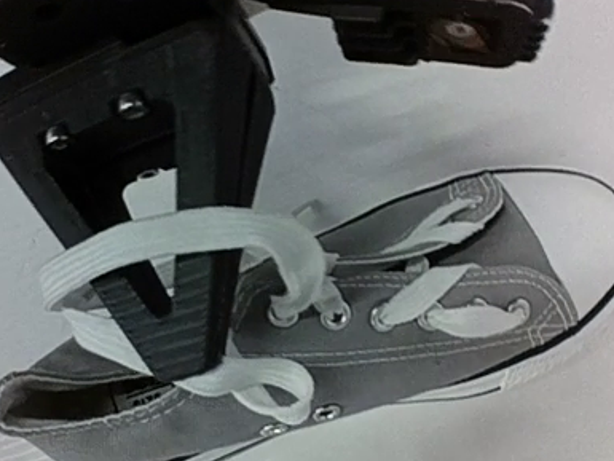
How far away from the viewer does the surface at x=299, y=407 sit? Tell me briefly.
Roughly 14.5cm from the viewpoint.
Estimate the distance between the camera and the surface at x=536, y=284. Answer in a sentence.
That's 17.8cm.
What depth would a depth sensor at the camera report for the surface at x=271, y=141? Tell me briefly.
Somewhere near 27.4cm.
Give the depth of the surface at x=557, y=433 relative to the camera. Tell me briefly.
Roughly 19.9cm.
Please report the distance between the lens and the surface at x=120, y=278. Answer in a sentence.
The surface at x=120, y=278 sits about 12.2cm away.
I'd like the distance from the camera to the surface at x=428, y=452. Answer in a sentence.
It's 19.9cm away.
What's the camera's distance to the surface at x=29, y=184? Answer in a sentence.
The camera is 12.1cm from the surface at x=29, y=184.
